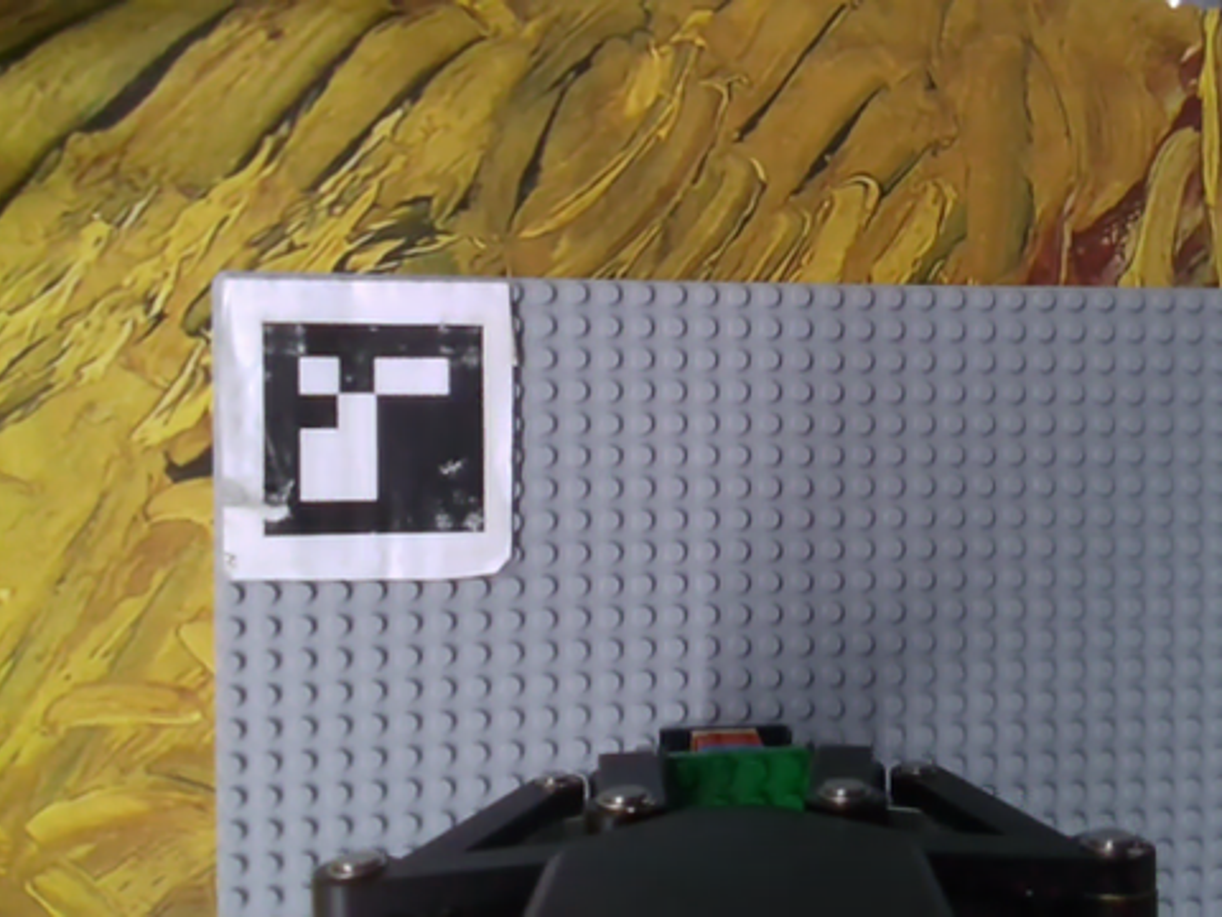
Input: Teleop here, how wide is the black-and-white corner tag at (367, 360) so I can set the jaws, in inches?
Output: Probably around 3in.
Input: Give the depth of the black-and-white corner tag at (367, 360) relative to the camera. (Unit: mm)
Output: 273mm, roughly.
